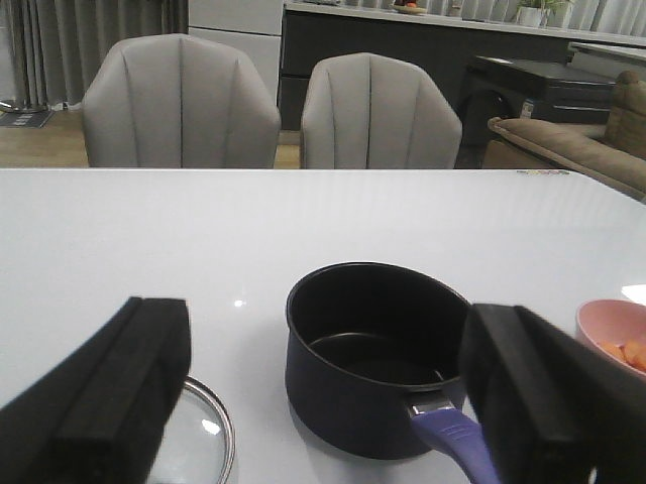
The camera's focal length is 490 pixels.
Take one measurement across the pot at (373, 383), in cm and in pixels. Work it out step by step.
True span ≈ 17.6 cm
Edges: (363, 263), (396, 458)
Apparent span = √((396 − 363)² + (458 − 263)²) = 198 px
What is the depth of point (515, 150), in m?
1.820
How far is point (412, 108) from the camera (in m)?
1.441
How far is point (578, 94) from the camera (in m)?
1.962
